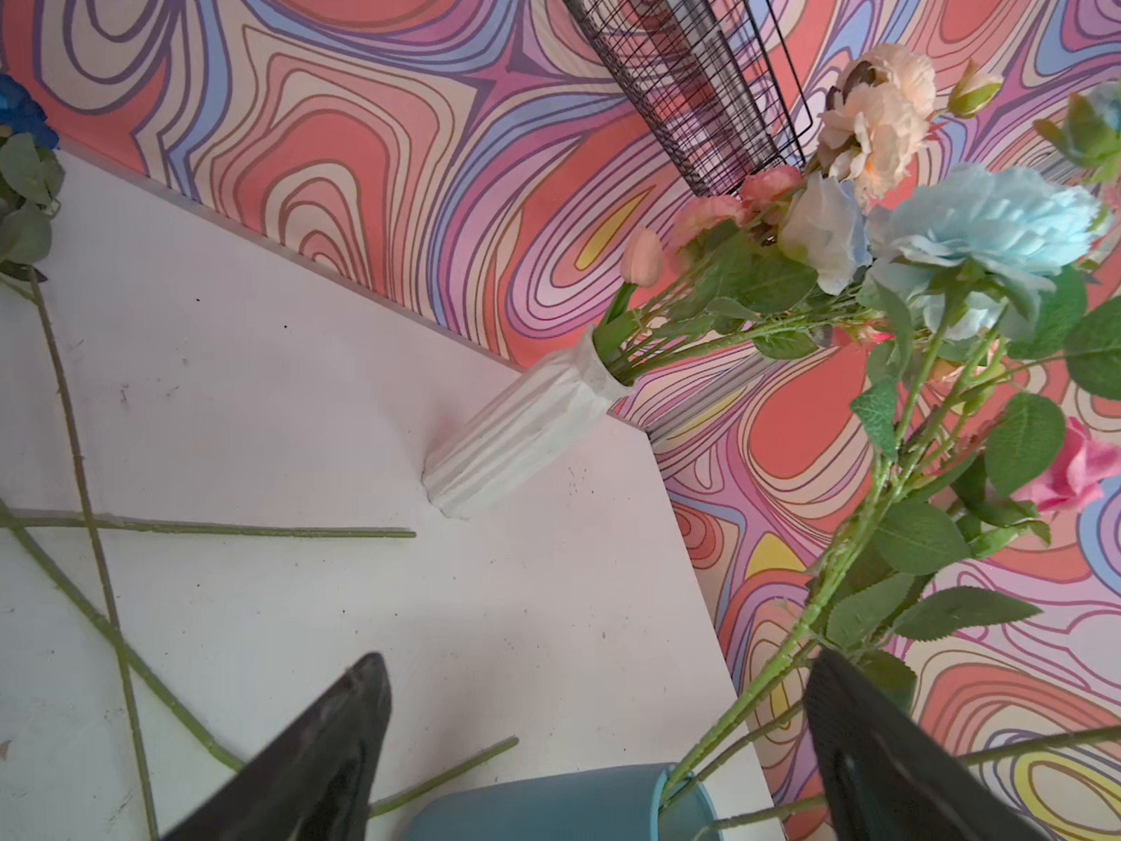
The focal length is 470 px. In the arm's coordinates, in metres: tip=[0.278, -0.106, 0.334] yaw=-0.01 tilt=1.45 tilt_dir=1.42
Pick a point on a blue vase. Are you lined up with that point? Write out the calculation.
Blue vase: pixel (602, 804)
Where the gripper would land, going straight down: below the picture
Offset right in the picture ≈ 0.159 m
Offset up in the picture ≈ 0.035 m
Picture right, in the arm's axes = (cos(yaw), sin(yaw)) = (cos(-0.01), sin(-0.01)) = (1.000, -0.010)
Picture up, in the arm's axes = (-sin(yaw), cos(yaw)) = (0.010, 1.000)
Move = offset right * picture right + offset up * picture up = 0.159 * (1.000, -0.010) + 0.035 * (0.010, 1.000) = (0.159, 0.033) m
Goal = tip + move = (0.278, -0.106) + (0.159, 0.033) = (0.437, -0.073) m
Length of the move = sqrt(0.159^2 + 0.033^2) = 0.162 m
Lined up (within 0.02 m)? 0.162 >= 0.02, so no
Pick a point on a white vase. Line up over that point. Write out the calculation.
White vase: pixel (536, 418)
Where the gripper would land, going straight down: below the picture
Offset right in the picture ≈ 0.086 m
Offset up in the picture ≈ 0.289 m
Picture right, in the arm's axes = (cos(yaw), sin(yaw)) = (cos(-0.01), sin(-0.01)) = (1.000, -0.010)
Picture up, in the arm's axes = (-sin(yaw), cos(yaw)) = (0.010, 1.000)
Move = offset right * picture right + offset up * picture up = 0.086 * (1.000, -0.010) + 0.289 * (0.010, 1.000) = (0.089, 0.288) m
Goal = tip + move = (0.278, -0.106) + (0.089, 0.288) = (0.367, 0.182) m
Length of the move = sqrt(0.089^2 + 0.288^2) = 0.301 m
Lined up already (within 0.02 m)? 0.301 >= 0.02, so no
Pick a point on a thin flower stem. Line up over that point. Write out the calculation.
Thin flower stem: pixel (504, 746)
Where the gripper would land, going straight down: below the picture
Offset right in the picture ≈ 0.228 m
Offset up in the picture ≈ 0.118 m
Picture right, in the arm's axes = (cos(yaw), sin(yaw)) = (cos(-0.01), sin(-0.01)) = (1.000, -0.010)
Picture up, in the arm's axes = (-sin(yaw), cos(yaw)) = (0.010, 1.000)
Move = offset right * picture right + offset up * picture up = 0.228 * (1.000, -0.010) + 0.118 * (0.010, 1.000) = (0.229, 0.116) m
Goal = tip + move = (0.278, -0.106) + (0.229, 0.116) = (0.507, 0.010) m
Length of the move = sqrt(0.229^2 + 0.116^2) = 0.257 m
Lined up already (within 0.02 m)? 0.257 >= 0.02, so no
